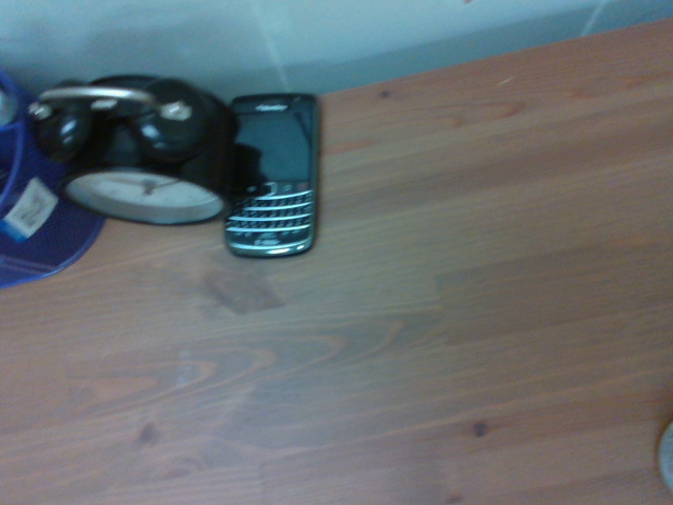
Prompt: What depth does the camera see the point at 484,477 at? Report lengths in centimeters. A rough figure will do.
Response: 41

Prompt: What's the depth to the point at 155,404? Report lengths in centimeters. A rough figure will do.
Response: 44

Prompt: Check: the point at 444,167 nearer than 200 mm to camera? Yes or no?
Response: no

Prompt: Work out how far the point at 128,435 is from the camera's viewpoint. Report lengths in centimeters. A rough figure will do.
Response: 44

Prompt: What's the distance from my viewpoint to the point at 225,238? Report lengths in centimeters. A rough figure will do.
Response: 44

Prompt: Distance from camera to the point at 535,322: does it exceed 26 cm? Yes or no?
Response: yes

